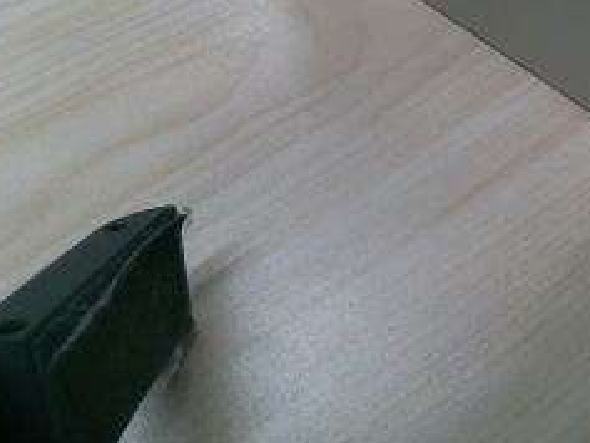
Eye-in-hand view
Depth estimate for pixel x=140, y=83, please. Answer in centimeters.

13.1 centimeters

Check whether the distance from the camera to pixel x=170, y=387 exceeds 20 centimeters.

No

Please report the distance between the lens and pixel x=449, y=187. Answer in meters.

0.109 meters

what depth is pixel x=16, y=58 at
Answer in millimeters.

138 millimeters

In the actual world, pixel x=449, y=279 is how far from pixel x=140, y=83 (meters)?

0.083 meters

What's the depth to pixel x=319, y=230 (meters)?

0.109 meters

